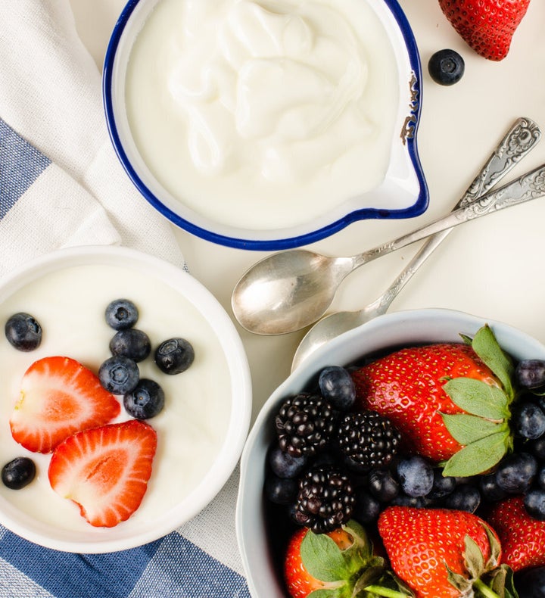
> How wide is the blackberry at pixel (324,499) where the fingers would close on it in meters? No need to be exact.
about 0.02 meters
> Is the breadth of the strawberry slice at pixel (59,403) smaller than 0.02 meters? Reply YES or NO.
NO
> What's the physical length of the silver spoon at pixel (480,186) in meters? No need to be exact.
about 0.15 meters
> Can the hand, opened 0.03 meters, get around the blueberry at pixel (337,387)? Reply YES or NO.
YES
